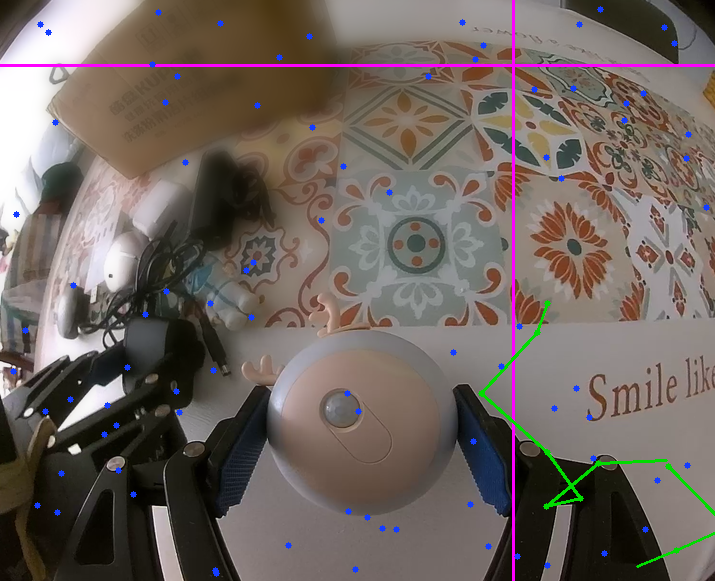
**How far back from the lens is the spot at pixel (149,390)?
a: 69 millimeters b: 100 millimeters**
b

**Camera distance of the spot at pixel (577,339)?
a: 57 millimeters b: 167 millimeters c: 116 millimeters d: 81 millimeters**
c

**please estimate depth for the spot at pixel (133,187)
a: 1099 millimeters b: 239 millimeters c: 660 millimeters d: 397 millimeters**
b

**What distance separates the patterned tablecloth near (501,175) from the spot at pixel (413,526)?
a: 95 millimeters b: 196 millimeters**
b

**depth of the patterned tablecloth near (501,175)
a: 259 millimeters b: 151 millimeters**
b

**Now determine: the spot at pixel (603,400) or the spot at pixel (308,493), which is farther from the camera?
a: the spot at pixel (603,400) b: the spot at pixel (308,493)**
a

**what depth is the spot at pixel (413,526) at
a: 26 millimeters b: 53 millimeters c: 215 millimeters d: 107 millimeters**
d

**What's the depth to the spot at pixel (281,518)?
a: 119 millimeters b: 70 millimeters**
a

